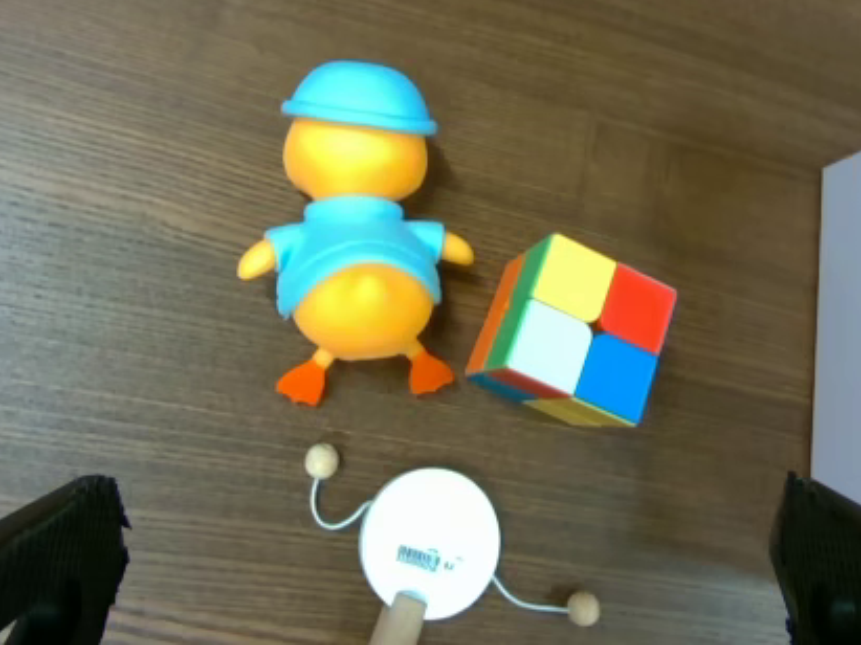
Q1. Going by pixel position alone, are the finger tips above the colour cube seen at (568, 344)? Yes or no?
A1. No

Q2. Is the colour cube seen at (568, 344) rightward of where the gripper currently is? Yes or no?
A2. Yes

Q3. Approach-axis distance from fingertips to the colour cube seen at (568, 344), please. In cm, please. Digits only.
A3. 11.7

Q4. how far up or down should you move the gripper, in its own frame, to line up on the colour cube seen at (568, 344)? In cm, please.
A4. down by 4.7

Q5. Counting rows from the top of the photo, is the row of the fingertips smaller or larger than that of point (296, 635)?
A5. Smaller

